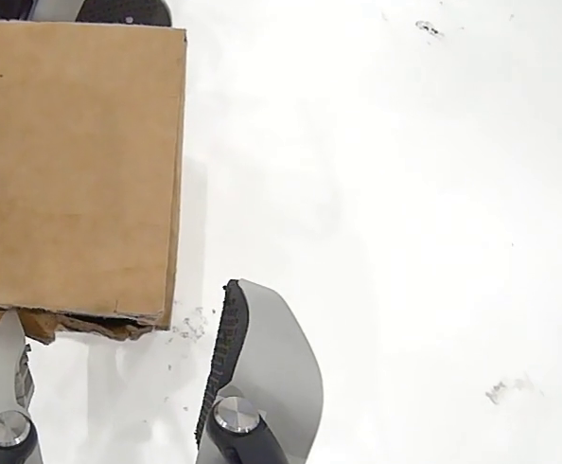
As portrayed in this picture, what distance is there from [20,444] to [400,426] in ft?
0.568

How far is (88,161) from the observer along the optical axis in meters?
0.108

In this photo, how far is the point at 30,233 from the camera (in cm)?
9.8

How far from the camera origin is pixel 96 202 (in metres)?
0.105

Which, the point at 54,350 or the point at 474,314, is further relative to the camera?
the point at 474,314

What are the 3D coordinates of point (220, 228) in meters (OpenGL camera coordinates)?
(-0.028, 0.001, -0.199)

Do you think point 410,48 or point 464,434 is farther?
point 410,48

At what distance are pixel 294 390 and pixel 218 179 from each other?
0.135 meters

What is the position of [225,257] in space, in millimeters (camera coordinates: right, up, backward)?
(-26, -11, -197)

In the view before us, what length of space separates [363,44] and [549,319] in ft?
0.473

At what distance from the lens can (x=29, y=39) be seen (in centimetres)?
11.5

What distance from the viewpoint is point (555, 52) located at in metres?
0.254

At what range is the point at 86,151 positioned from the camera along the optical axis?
10.9 centimetres

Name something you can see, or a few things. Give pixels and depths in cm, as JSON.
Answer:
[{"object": "box", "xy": [50, 167], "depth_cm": 10.5}]

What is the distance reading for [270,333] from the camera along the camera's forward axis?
86mm

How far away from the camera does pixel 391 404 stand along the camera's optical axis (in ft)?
0.667

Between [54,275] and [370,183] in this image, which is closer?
[54,275]

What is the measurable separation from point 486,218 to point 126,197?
0.174 metres
